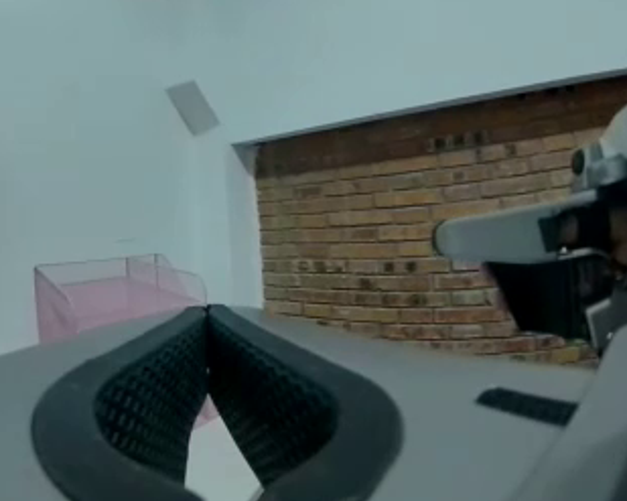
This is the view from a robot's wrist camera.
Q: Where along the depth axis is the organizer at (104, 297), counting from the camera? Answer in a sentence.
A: The distance between the lens and the organizer at (104, 297) is 0.596 m.
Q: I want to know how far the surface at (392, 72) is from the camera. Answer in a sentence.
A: Judging by eye, the surface at (392, 72) is 0.870 m from the camera.
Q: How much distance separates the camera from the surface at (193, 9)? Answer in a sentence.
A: The surface at (193, 9) has a depth from the camera of 0.833 m.
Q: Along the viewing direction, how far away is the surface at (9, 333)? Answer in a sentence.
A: The distance between the lens and the surface at (9, 333) is 0.468 m.
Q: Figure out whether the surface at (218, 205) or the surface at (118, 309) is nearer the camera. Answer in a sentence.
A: Of the two, the surface at (118, 309) and the surface at (218, 205), the one nearest the camera is the surface at (118, 309).
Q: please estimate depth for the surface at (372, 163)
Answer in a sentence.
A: The surface at (372, 163) sits 1.075 m from the camera.
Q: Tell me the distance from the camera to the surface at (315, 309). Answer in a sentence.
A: From where the picture was taken, the surface at (315, 309) is about 1.205 m away.
